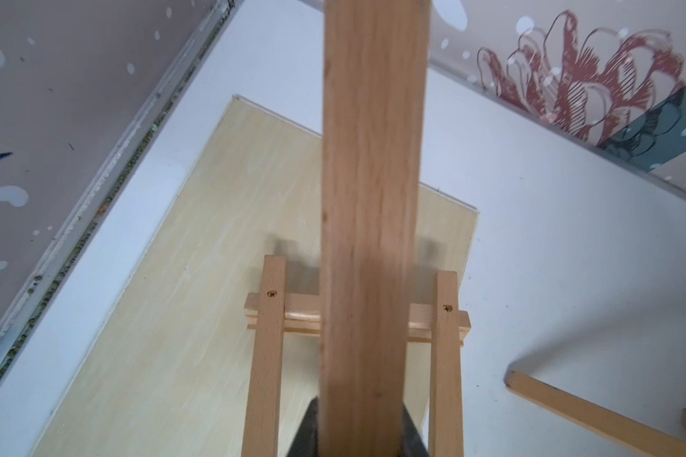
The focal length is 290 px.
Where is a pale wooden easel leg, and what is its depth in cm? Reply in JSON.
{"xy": [258, 455], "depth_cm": 15.8}
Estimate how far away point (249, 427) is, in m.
0.167
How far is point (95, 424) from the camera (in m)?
0.233
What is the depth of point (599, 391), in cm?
31.7
